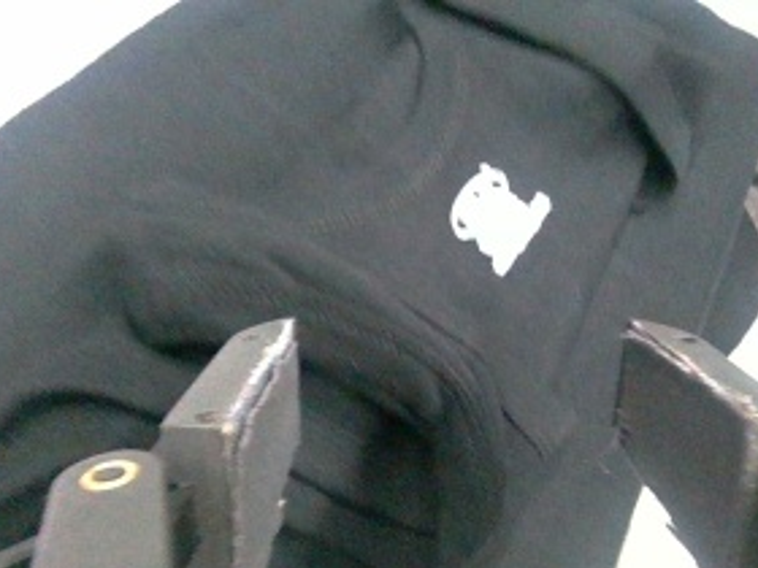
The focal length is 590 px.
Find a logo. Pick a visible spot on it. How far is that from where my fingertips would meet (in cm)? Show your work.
Where the fingertips would meet: at (458, 363), depth ~ 11.4 cm
Logo: at (499, 215), depth ~ 19.3 cm
Forward = object depth - fingertip depth = 19.3 - 11.4 = 7.9 cm
Right of the fingertips ~ 2.0 cm
Down from the fingertips ~ -4.4 cm
Distance = sqrt(forward**2 + right**2 + down**2) = sqrt(7.9**2 + 2.0**2 + (-4.4)**2) = 9.3 cm
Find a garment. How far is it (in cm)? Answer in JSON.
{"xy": [242, 174], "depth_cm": 18.1}
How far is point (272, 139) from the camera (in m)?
0.189
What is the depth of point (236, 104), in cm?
19.1
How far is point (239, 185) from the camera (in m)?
0.179
